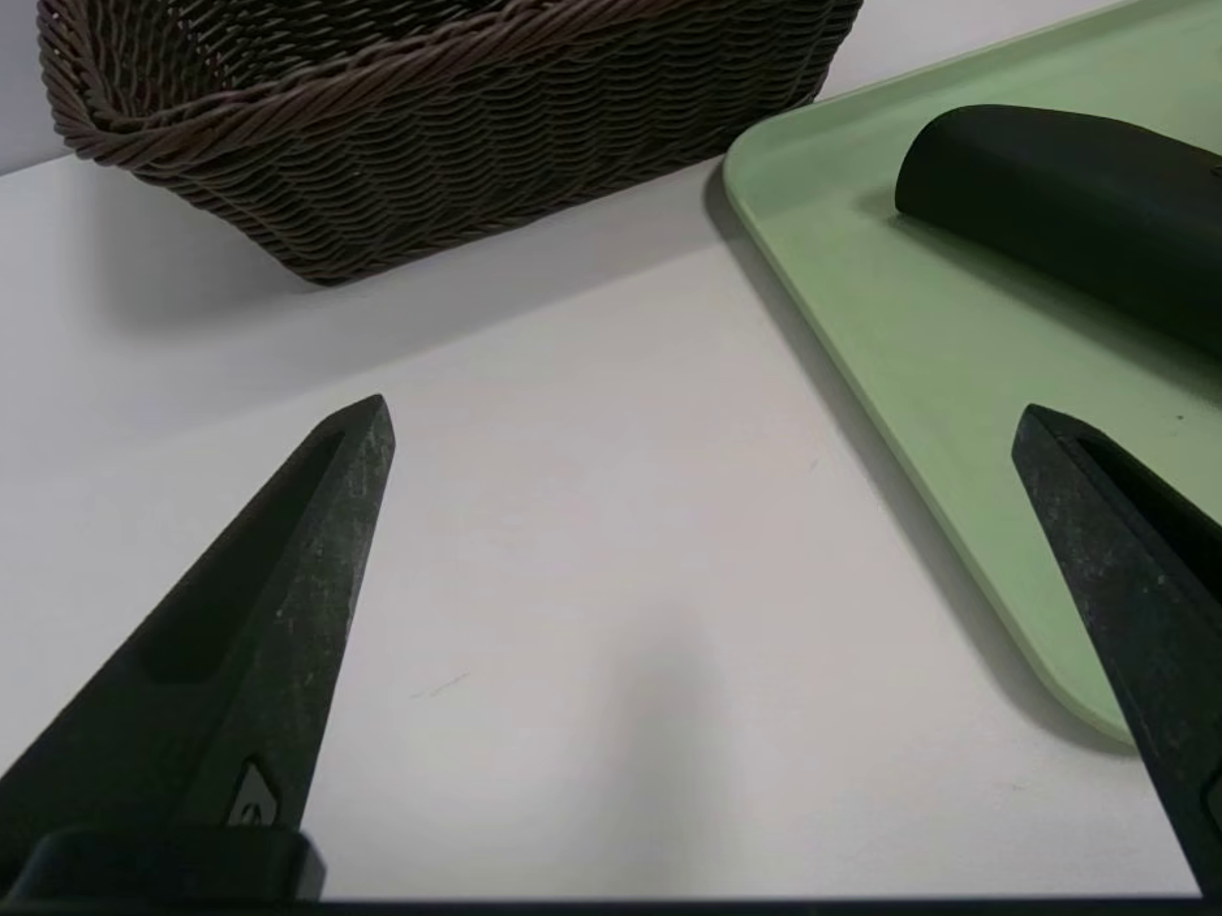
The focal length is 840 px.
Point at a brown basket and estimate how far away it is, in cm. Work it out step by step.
Location: (429, 123)
Opposite edges: (56, 132), (741, 132)
Apparent span = 741 - 56 = 685 px
Physical span ≈ 23.8 cm
Distance = focal length · physical span / apparent span = 840 · 23.8 / 685 = 29.2 cm
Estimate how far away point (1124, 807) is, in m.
0.20
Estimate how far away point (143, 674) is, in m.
0.07
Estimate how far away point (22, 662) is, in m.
0.26
